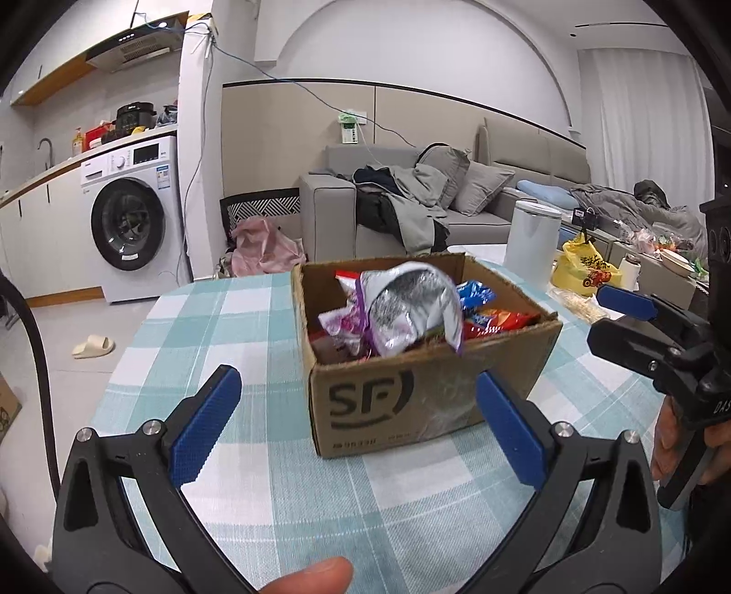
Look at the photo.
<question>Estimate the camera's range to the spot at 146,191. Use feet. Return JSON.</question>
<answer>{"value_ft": 4.2}</answer>
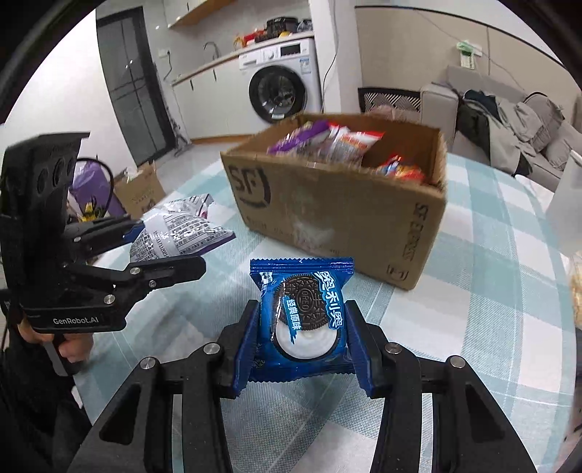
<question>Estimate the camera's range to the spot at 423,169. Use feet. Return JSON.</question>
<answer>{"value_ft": 0.9}</answer>
